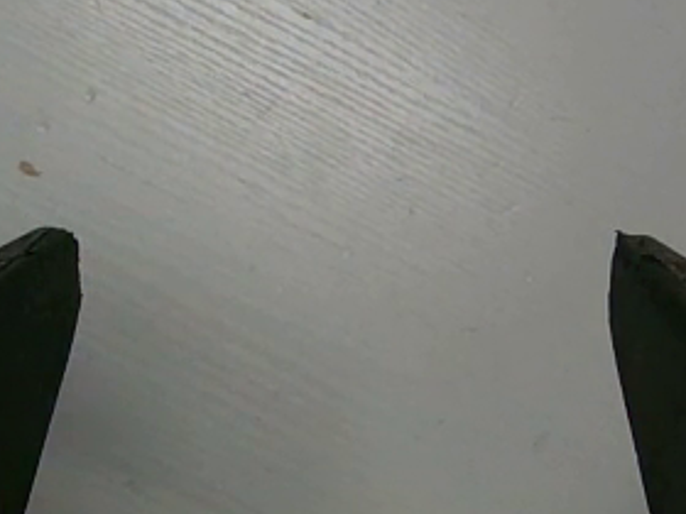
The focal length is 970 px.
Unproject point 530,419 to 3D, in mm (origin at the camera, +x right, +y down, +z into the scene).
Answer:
(67, 58, 351)

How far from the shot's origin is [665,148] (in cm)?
35.6

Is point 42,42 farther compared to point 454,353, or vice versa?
point 454,353

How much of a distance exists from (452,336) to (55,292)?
214 mm

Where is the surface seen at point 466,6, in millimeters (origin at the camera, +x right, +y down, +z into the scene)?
(44, -88, 330)

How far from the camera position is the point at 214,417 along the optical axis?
321 mm

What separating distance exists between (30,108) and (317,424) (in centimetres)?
13.8

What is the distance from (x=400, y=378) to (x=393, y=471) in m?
0.032

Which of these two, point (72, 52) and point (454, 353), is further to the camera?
point (454, 353)

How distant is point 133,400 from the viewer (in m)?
0.314

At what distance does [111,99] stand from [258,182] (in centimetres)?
5.4

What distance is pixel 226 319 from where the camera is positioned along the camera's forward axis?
319 millimetres

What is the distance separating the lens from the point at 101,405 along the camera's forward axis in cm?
31.1

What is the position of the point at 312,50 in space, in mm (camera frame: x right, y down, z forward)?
(-10, -69, 317)

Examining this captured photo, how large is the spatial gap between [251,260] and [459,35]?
0.106 meters

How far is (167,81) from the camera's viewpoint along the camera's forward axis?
306 mm

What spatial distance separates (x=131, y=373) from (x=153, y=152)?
2.76 inches

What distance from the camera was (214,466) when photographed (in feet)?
1.059

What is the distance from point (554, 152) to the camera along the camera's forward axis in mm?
344

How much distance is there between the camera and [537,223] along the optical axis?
1.131 feet
